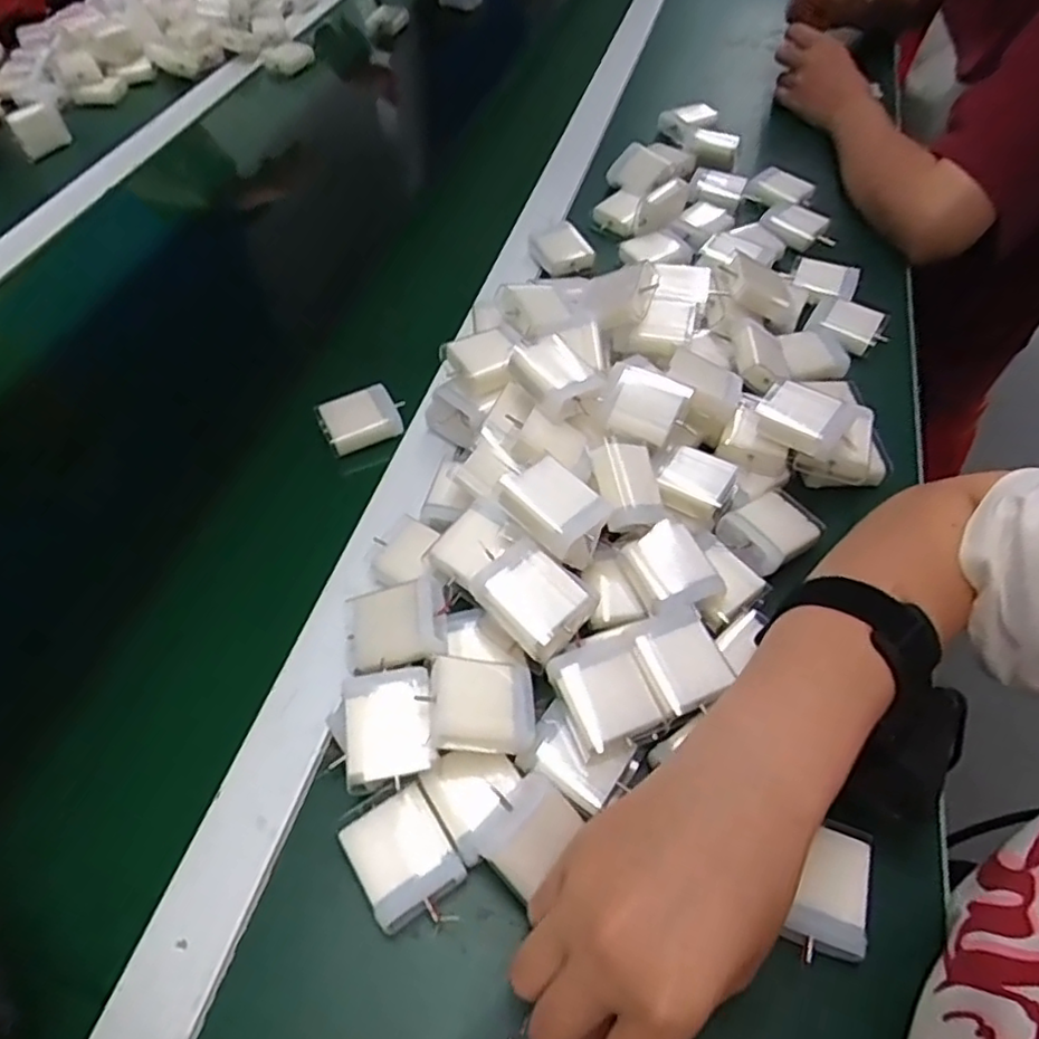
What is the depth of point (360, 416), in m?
0.487
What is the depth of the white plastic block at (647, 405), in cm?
43.1
